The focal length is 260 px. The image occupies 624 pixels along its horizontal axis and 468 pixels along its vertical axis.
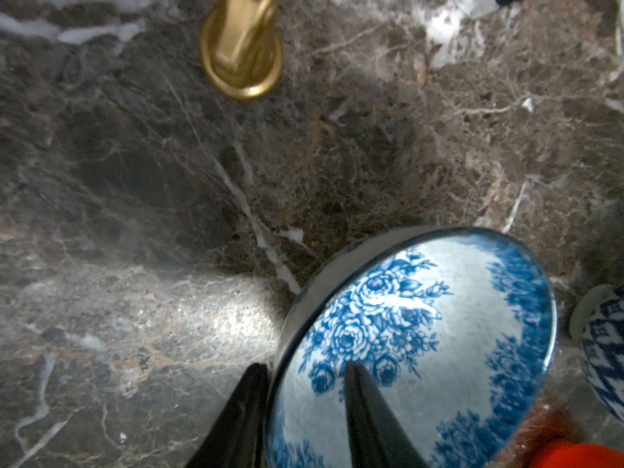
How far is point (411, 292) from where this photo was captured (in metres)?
0.129

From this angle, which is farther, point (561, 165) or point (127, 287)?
point (561, 165)

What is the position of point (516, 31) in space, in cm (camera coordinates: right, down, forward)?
(10.1, -9.3, 12.9)

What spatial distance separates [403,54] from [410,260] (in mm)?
87

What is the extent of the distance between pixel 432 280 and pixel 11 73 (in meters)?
0.174

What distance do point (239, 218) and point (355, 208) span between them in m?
0.056

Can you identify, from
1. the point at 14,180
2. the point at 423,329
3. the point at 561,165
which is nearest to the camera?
the point at 14,180

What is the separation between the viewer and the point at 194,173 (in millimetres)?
106

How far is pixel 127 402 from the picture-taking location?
0.125m

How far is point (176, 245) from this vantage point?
4.39 inches

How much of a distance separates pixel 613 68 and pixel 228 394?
10.82 inches

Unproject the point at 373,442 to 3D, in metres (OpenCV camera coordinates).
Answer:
(0.015, 0.047, 0.065)

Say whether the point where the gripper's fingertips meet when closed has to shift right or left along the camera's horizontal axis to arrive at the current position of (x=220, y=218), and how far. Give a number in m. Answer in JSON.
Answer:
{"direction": "left", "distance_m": 0.038}

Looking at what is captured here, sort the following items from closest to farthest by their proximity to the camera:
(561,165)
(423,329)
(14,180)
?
1. (14,180)
2. (423,329)
3. (561,165)

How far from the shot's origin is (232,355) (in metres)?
0.134

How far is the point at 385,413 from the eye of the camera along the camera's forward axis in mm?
71

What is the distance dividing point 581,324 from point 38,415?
32.4 centimetres

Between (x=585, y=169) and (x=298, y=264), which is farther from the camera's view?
(x=585, y=169)

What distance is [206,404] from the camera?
0.452 feet

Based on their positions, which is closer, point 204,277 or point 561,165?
point 204,277

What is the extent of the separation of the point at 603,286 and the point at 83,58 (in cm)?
33.1

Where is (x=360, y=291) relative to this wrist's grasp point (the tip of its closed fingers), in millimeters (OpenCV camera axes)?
(25, -22, 30)

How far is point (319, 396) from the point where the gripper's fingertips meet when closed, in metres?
0.037

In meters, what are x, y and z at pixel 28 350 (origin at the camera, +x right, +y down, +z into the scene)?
(-0.117, 0.045, 0.107)

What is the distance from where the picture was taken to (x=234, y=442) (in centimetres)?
6.2

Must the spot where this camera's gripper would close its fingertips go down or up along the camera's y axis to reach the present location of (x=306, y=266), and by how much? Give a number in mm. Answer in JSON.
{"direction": "up", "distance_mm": 33}

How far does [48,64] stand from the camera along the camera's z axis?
0.084 metres
